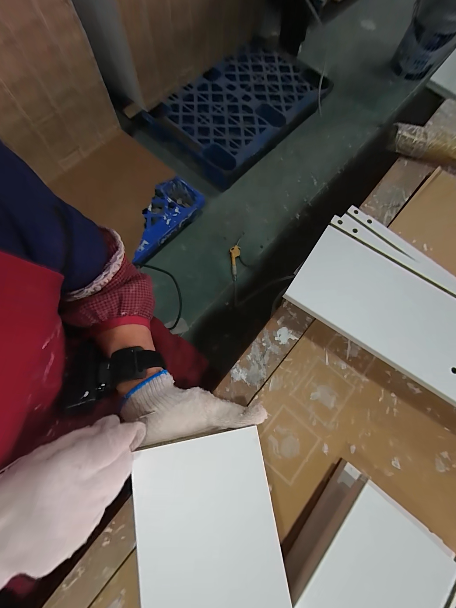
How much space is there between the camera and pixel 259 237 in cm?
124.9

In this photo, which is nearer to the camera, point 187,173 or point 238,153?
point 238,153

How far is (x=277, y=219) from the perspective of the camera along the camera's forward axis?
1283 mm

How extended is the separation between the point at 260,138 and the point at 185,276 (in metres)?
0.79

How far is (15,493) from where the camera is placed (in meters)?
0.15

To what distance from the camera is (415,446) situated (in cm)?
28.0

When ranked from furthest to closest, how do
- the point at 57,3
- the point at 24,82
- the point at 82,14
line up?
the point at 82,14, the point at 24,82, the point at 57,3

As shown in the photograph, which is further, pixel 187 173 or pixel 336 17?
pixel 336 17

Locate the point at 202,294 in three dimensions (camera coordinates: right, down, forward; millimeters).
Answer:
(-128, -49, 1152)

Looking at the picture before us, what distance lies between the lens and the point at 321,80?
3.780 feet

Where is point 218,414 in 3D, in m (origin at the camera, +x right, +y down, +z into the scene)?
(-0.009, 0.109, 0.229)

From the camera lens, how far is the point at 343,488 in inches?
9.98

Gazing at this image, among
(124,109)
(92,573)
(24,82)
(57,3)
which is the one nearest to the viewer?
(92,573)

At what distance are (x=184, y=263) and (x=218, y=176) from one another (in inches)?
19.43

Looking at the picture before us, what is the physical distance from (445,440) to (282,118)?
139.6 centimetres

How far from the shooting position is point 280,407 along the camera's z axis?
287 mm

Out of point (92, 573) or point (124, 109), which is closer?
point (92, 573)

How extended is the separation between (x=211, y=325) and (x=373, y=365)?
85.2 cm

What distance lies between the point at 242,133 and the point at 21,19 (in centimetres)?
83.2

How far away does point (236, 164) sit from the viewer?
3.709ft

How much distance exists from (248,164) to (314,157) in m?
0.45

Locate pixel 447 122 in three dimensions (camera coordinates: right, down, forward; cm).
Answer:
(40.4, -33.4, 42.5)

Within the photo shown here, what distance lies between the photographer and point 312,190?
1311 mm
